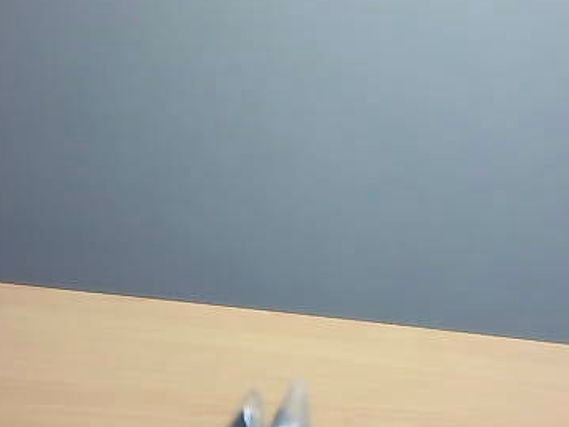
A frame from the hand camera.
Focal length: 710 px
The actual distance between the surface at x=546, y=189 and the surface at x=516, y=292 is close to sixteen centimetres.
The 3D distance between the surface at x=243, y=208 and the surface at x=208, y=367 comes to twenty-seven centimetres.
From the viewpoint of this photo, the surface at x=87, y=109 is eighty-eight centimetres away.
Along the camera's viewing axis, the surface at x=546, y=189 is ninety-six centimetres out.
Between the surface at x=243, y=208 and the surface at x=208, y=367, the one closer to the camera is the surface at x=208, y=367.
The camera is separated from the surface at x=345, y=215 by ninety-three centimetres.
A straight line from the surface at x=278, y=333 to the surface at x=87, y=109 would be thirty-six centimetres long.
